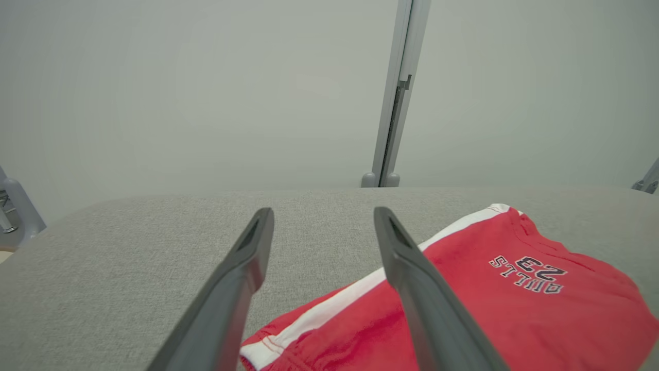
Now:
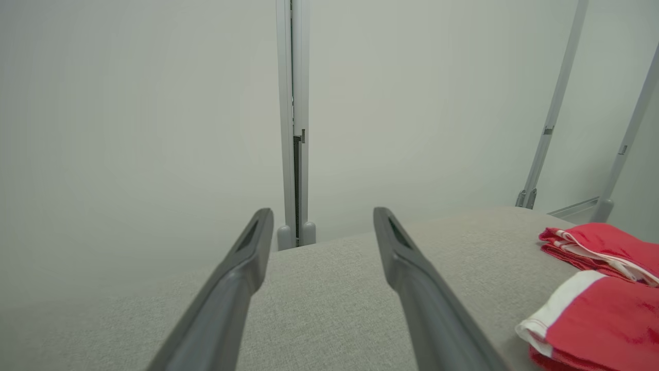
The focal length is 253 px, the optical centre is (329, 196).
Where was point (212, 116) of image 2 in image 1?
[327, 53]
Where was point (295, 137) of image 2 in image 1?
[400, 81]
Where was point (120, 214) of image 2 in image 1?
[237, 138]
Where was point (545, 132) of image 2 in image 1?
out of view
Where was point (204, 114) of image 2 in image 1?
[319, 50]
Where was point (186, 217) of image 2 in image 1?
[288, 149]
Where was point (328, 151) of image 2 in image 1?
[430, 101]
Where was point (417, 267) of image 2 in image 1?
on the gripper
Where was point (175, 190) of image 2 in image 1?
[284, 123]
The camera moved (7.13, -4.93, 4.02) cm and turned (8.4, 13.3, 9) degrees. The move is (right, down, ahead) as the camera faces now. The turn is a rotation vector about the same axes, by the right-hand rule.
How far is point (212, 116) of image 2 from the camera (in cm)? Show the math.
Same point in image 1: (327, 53)
Lens distortion: small
Corrected for the turn = (327, 53) rotated by (-8.4, -13.3, -9) degrees = (250, 101)
Parallax in x = 250 - 212 = 38 px
Pixels from centre = 250 - 329 = -79 px
Depth = (focal length · move right - pixels from centre · move ahead) / parallax = (253 · 7.13 - (-79) · 4.02) / 38 = (1803.89 - (-317.58)) / 38 = 2121.47 / 38 = 55.8 cm
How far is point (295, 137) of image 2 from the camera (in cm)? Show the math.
Same point in image 1: (400, 81)
Lens distortion: small
Corrected for the turn = (400, 81) rotated by (-8.4, -13.3, -9) degrees = (323, 121)
Parallax in x = 323 - 295 = 28 px
Pixels from centre = 323 - 329 = -6 px
Depth = (focal length · move right - pixels from centre · move ahead) / parallax = (253 · 7.13 - (-6) · 4.02) / 28 = (1803.89 - (-24.12)) / 28 = 1828.01 / 28 = 65.3 cm
